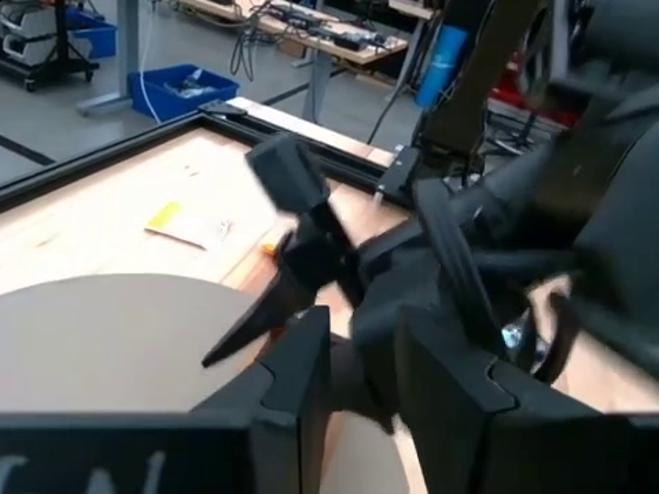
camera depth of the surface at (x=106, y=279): 16 in.
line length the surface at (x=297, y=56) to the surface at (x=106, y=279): 147 in.
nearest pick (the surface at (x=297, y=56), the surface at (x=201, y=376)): The surface at (x=201, y=376).
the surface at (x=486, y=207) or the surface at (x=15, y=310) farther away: The surface at (x=15, y=310).
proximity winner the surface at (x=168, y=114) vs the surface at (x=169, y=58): The surface at (x=168, y=114).
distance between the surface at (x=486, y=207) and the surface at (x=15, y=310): 14 in.
